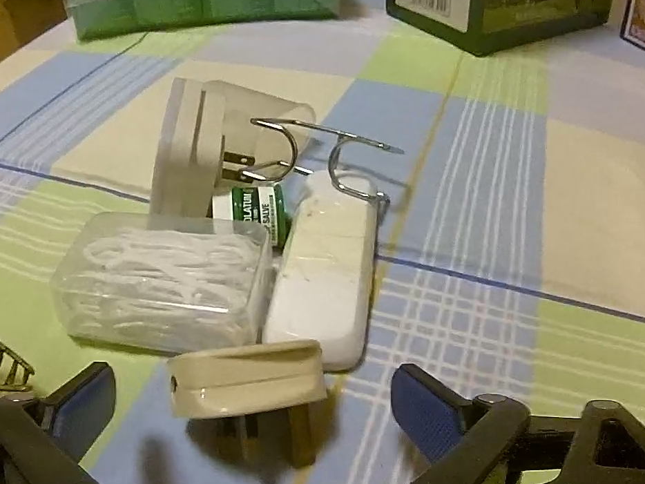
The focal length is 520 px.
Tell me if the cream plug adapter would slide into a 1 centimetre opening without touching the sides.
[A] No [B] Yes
A
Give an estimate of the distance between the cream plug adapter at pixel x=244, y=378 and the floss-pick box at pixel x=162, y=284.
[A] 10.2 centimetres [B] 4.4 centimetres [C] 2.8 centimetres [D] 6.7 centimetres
D
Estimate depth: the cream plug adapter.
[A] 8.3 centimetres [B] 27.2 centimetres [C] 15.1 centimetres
C
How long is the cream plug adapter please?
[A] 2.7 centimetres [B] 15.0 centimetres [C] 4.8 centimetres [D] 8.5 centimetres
C
